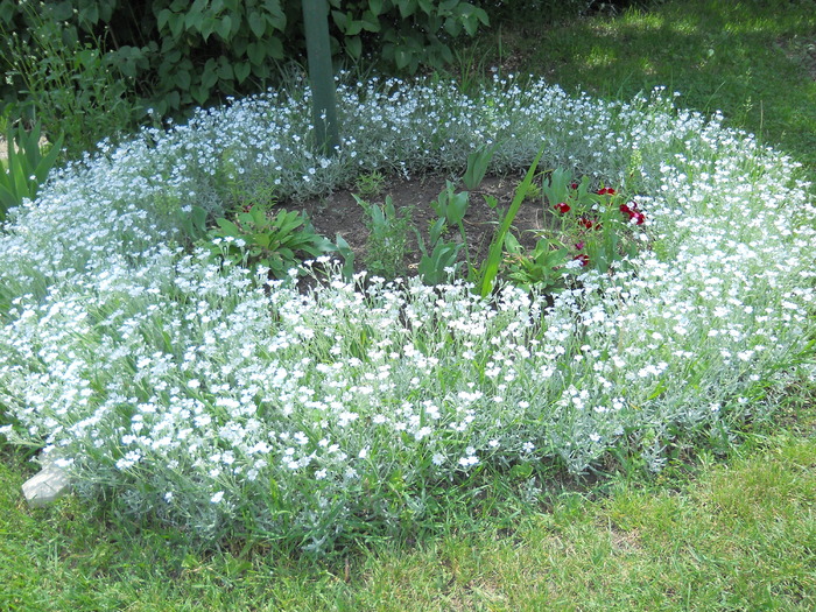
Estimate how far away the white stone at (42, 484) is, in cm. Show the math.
Endpoints: (26, 501), (65, 470)
True size ≈ 19.5 cm
Size in the image = √((65 - 26)² + (501 - 470)²) = 50 px
Focal length ≈ 730 px
Depth = focal length × true size / size in the image = 730 × 19.5 / 50 = 284.7 cm
